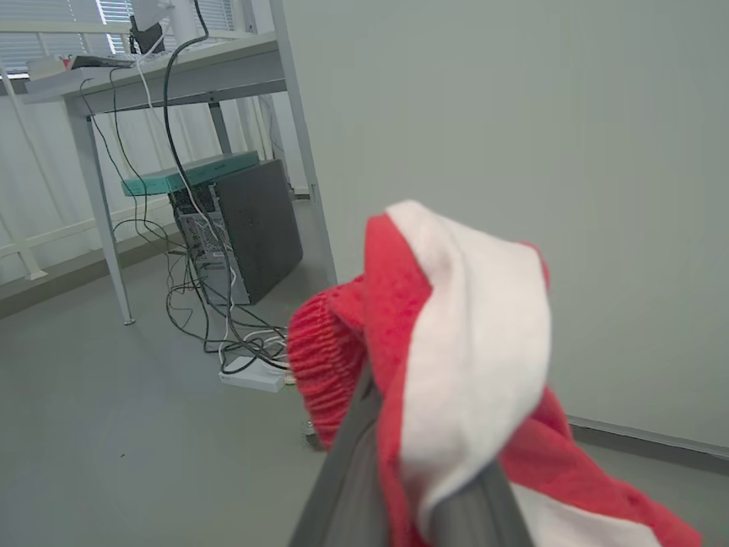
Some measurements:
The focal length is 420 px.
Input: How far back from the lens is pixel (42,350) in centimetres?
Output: 152.7 centimeters
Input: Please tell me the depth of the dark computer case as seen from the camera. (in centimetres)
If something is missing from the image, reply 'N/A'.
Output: 163.2 centimeters
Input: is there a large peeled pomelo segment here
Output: no
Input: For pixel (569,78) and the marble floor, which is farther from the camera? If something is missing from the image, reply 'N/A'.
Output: N/A
